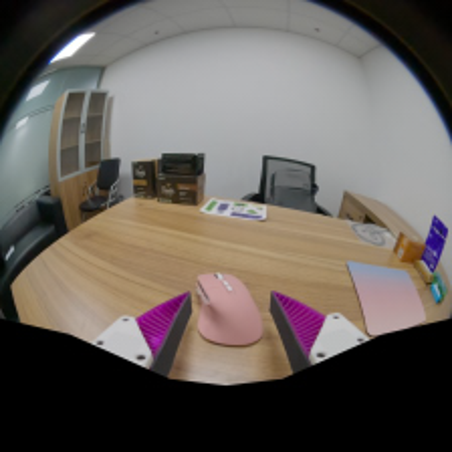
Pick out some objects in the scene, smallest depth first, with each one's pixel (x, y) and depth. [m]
1. pink computer mouse: [229, 315], 0.182 m
2. black box: [172, 164], 0.534 m
3. brown cardboard box: [174, 188], 0.555 m
4. brown cardboard box: [142, 172], 0.572 m
5. black mesh office chair: [285, 182], 1.119 m
6. black mesh office chair: [107, 178], 1.742 m

